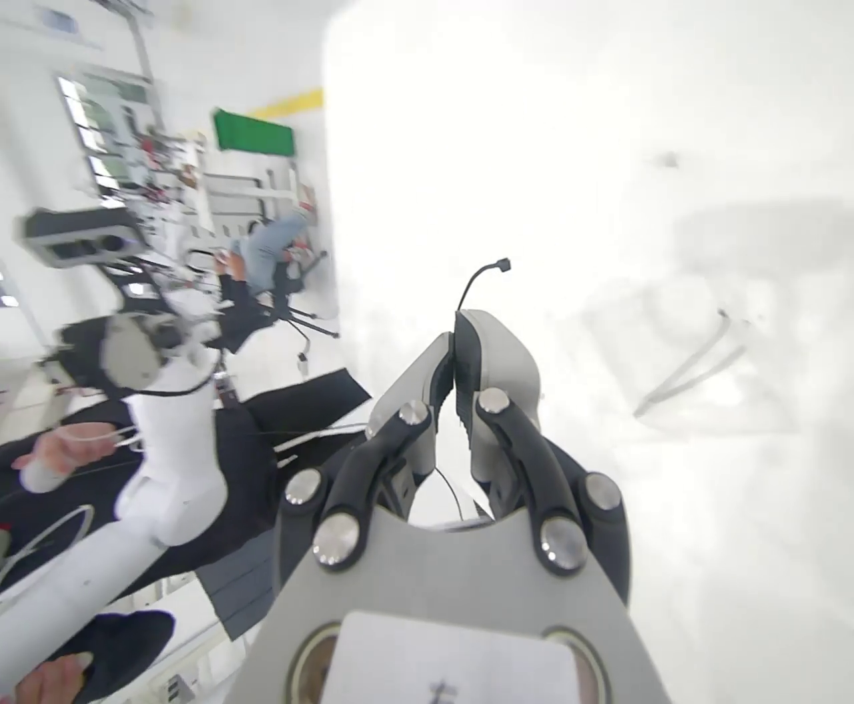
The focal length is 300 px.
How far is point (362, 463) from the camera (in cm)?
7.0
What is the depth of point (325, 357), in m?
2.793
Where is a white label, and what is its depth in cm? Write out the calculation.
Position in the image: (387, 659)
Edges: (333, 658), (574, 658)
Size in pixels = 574 - 333 = 241 px
Actual size ~ 3.8 cm
Depth = focal length * actual size / size in pixels = 300 * 3.8 / 241 = 4.7 cm
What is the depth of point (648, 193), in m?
0.192
